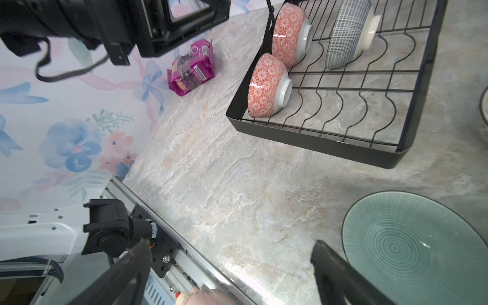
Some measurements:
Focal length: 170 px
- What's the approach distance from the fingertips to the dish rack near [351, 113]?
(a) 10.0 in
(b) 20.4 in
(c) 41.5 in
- (a) 10.0 in
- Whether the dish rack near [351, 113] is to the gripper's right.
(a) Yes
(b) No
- (a) Yes
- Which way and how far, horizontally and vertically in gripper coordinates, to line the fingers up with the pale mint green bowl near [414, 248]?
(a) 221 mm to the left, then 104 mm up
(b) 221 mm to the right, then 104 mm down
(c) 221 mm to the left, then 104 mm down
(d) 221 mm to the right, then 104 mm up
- (b) 221 mm to the right, then 104 mm down
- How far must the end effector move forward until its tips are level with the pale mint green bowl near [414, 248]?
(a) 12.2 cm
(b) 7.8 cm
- (b) 7.8 cm
